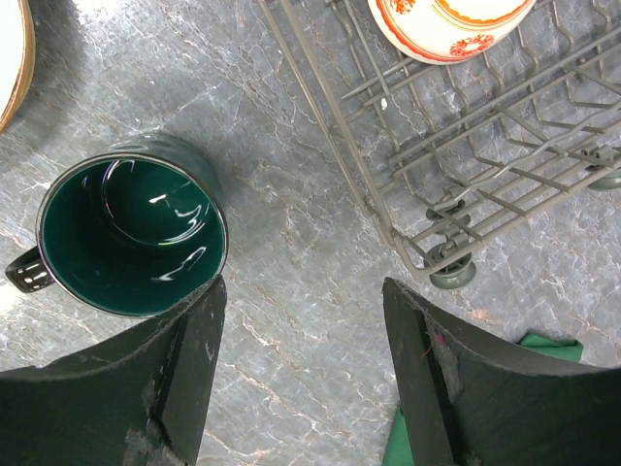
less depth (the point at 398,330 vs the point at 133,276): point at 398,330
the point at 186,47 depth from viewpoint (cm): 23.2
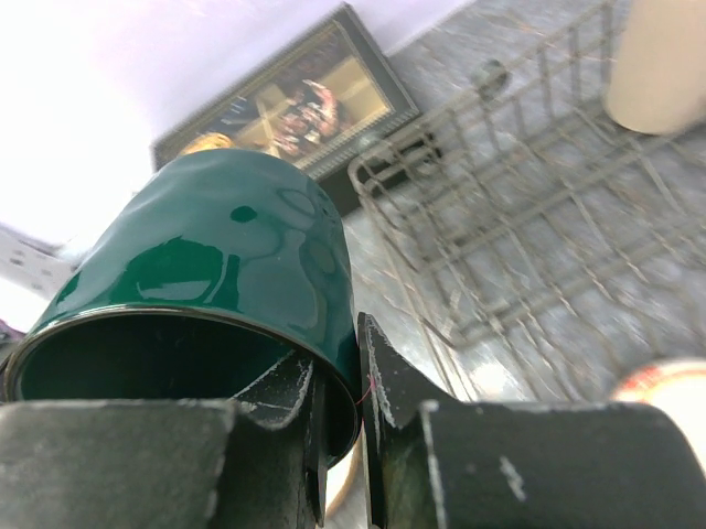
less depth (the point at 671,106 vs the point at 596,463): point at 596,463
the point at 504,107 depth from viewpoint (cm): 46.6
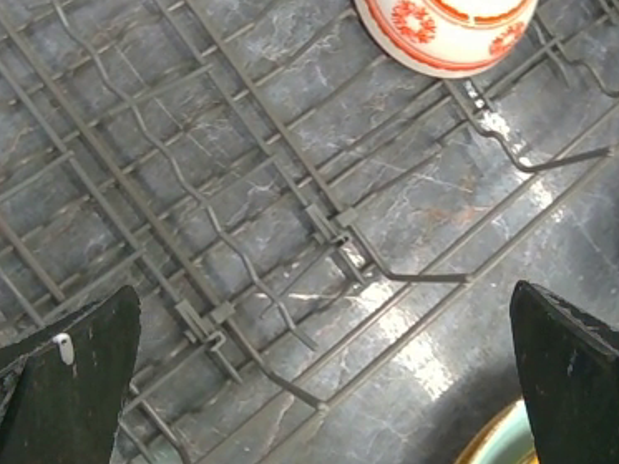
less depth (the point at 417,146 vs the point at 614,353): point at 614,353
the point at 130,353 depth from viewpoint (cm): 14.7
